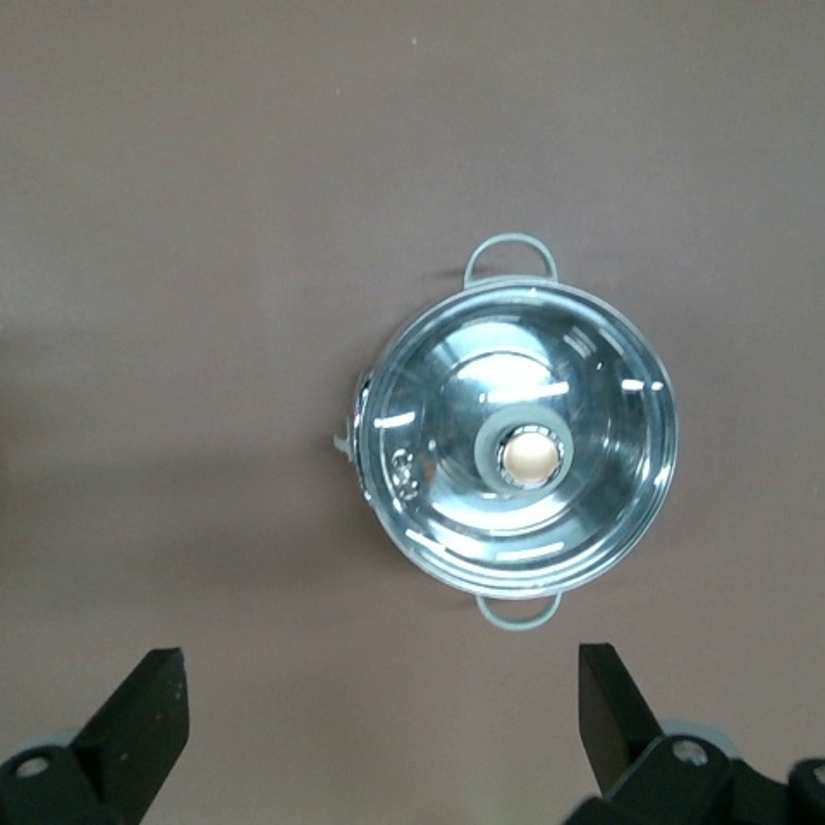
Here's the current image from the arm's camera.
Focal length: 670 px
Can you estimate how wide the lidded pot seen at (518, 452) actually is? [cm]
24.5
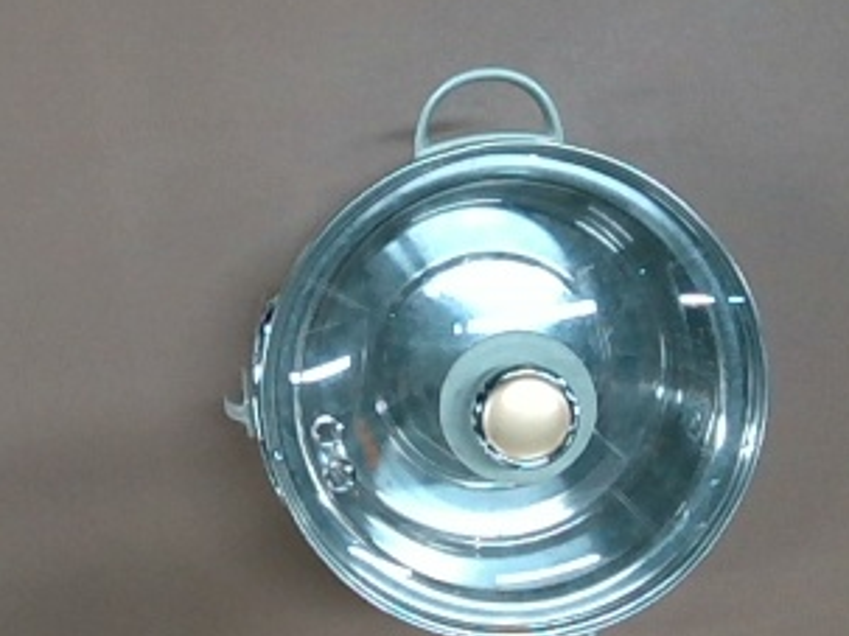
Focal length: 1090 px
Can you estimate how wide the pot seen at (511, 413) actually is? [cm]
24.3
